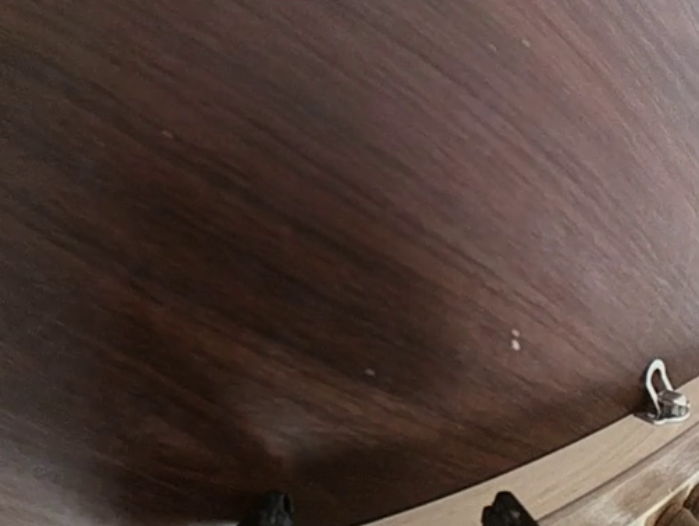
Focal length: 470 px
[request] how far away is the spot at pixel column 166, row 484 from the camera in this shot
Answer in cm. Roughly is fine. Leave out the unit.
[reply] 9
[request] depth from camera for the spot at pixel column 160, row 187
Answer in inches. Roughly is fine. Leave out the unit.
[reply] 3
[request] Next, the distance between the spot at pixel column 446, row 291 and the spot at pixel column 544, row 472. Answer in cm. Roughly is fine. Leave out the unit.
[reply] 7
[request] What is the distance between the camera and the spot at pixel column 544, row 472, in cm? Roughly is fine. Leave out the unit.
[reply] 12
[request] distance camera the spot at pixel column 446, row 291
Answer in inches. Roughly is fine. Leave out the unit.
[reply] 4
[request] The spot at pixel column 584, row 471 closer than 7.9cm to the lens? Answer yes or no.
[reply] no
